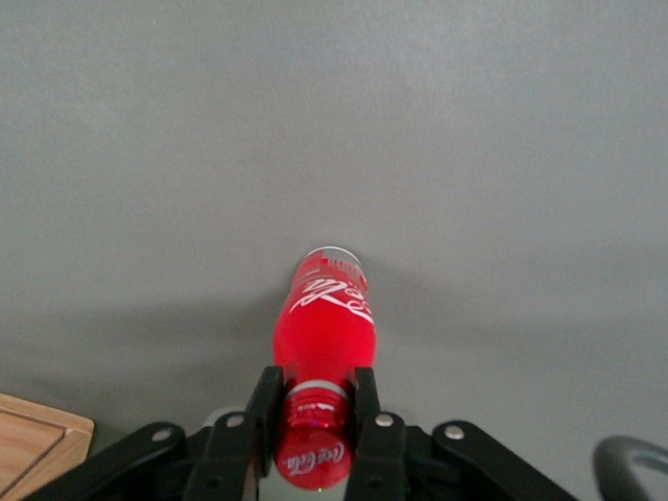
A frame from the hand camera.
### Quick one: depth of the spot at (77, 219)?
Estimated at 0.292 m.

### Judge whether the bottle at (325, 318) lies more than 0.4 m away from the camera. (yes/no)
no

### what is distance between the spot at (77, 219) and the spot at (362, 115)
About 0.221 m, straight-line.

